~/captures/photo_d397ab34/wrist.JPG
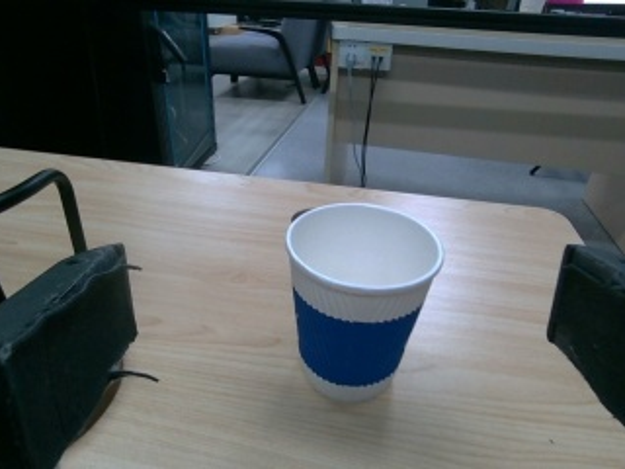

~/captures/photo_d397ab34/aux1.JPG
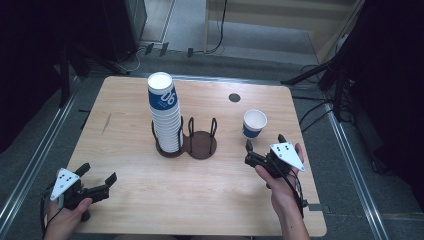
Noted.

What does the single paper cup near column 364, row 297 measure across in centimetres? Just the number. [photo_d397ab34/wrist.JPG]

6.2

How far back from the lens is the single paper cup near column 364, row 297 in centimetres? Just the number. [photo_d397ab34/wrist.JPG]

18.6

